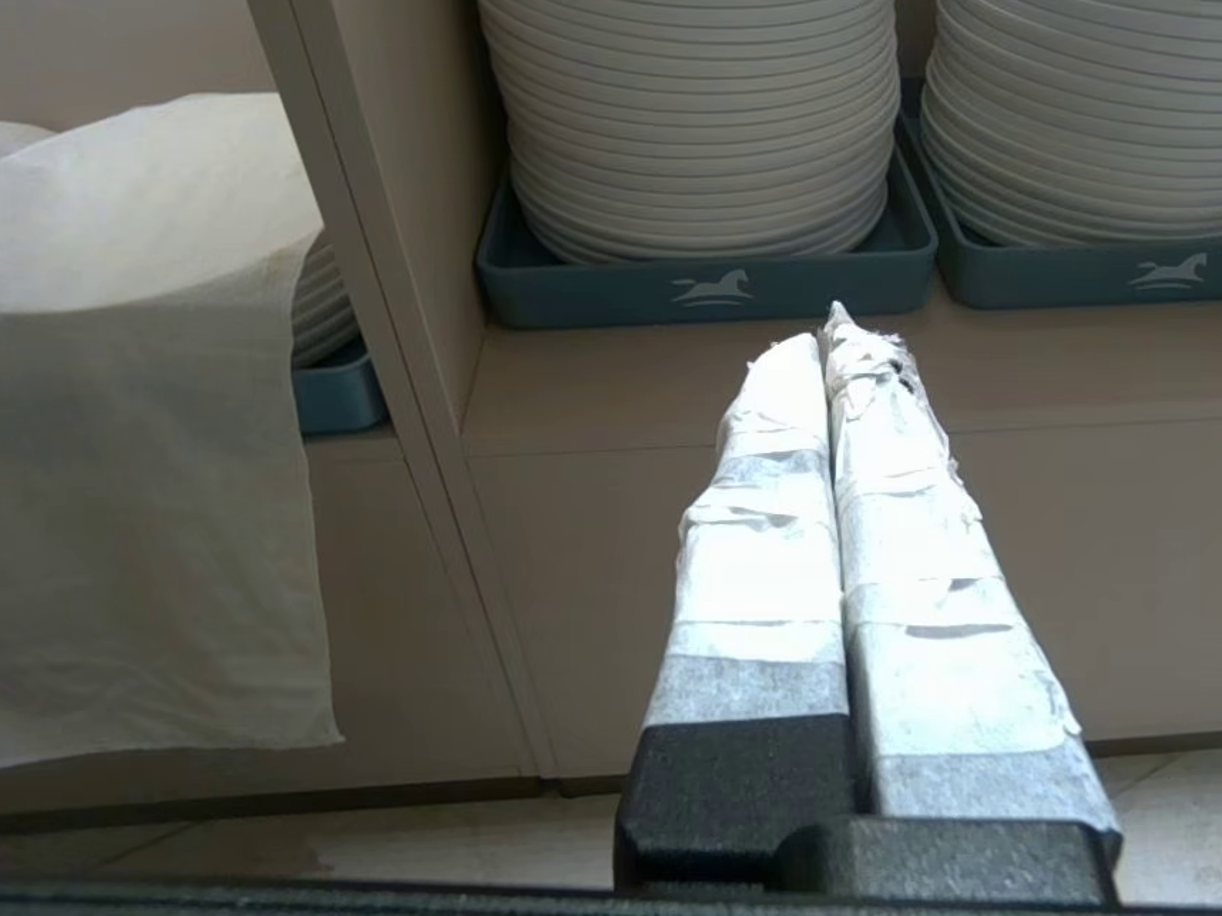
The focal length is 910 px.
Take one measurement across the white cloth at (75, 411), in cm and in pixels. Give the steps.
Real span ~ 37.2 cm
Edge pixels: (67, 132), (85, 750)
Span in pixels = sqrt((85 - 67)**2 + (750 - 132)**2) = 618 px
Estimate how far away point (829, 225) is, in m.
0.51
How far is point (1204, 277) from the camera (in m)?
0.51
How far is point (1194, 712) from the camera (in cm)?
66.3
